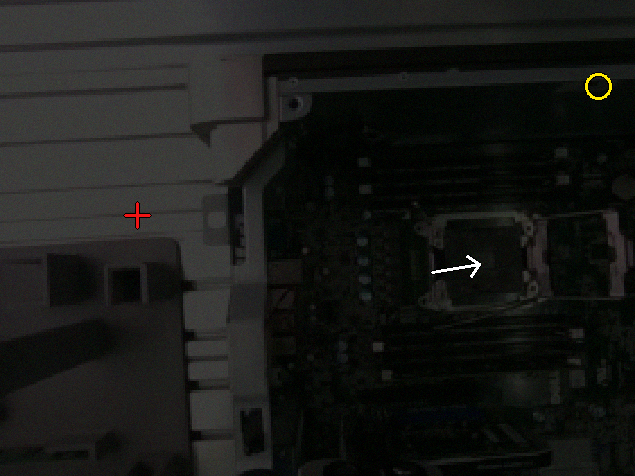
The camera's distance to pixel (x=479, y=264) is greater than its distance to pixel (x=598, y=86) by 13.0 centimetres.
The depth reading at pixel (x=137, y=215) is 38.5 centimetres.
